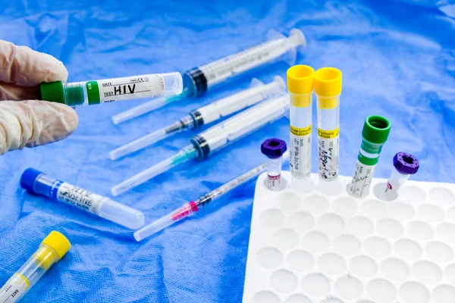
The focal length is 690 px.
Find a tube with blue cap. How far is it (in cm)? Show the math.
Pixel: (81, 198)
Edge pixels: (22, 176), (143, 223)
Span in pixels = sqrt((143 - 22)^2 + (223 - 176)^2) = 130 px
Physical span ≈ 8.2 cm
Distance = focal length * physical span / span in pixels = 690 * 8.2 / 130 = 43.5 cm
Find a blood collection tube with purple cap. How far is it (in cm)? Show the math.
Pixel: (274, 162)
Edge pixels: (274, 138), (274, 190)
Span in pixels = 190 - 138 = 52 px
Physical span ≈ 3.0 cm
Distance = focal length * physical span / span in pixels = 690 * 3.0 / 52 = 39.8 cm
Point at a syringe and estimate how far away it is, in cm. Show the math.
Pixel: (227, 70)
Edge pixels: (112, 120), (303, 36)
Span in pixels = sqrt((303 - 112)^2 + (120 - 36)^2) = 209 px
Physical span ≈ 16.2 cm
Distance = focal length * physical span / span in pixels = 690 * 16.2 / 209 = 53.5 cm
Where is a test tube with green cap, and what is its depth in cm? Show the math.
Pixel: (113, 89)
Edge pixels: (42, 95), (183, 85)
Span in pixels = sqrt((183 - 42)^2 + (95 - 85)^2) = 141 px
Physical span ≈ 7.8 cm
Distance = focal length * physical span / span in pixels = 690 * 7.8 / 141 = 38.2 cm
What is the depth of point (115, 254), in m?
0.414
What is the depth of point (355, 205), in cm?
39.6
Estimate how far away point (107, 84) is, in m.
0.378
